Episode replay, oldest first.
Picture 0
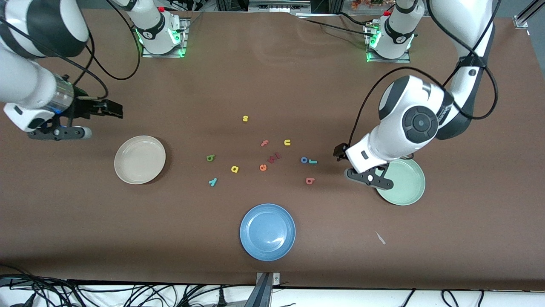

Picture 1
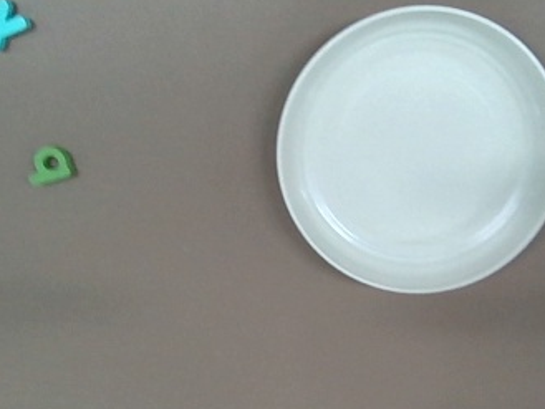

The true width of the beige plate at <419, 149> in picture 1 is 198 millimeters.
